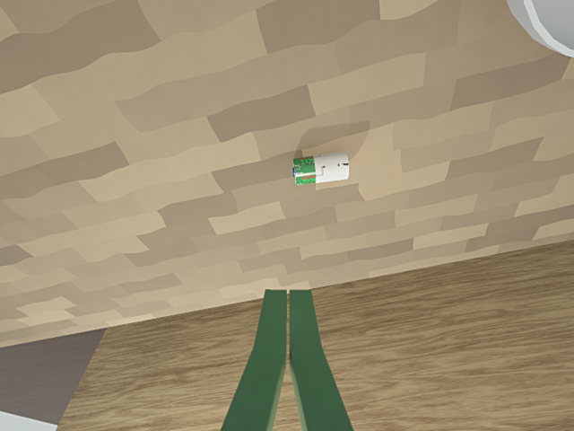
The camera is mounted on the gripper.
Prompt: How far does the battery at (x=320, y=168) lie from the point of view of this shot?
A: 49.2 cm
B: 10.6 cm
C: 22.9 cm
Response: C

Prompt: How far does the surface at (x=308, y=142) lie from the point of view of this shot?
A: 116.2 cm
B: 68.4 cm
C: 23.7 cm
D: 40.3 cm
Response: C

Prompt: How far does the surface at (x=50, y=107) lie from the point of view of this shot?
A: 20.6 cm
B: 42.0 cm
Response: A

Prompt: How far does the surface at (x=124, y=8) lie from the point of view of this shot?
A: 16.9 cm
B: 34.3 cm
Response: A

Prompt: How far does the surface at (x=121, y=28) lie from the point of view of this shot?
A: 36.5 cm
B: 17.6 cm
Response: B

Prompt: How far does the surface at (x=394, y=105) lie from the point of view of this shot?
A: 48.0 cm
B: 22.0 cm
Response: B

